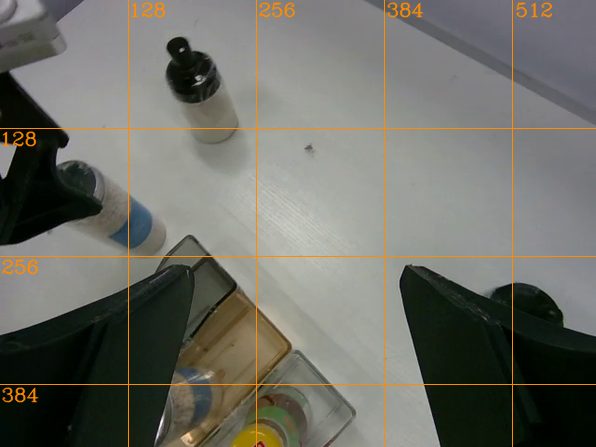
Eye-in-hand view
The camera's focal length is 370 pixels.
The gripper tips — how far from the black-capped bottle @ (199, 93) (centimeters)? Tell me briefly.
The gap is 32.2 centimeters.
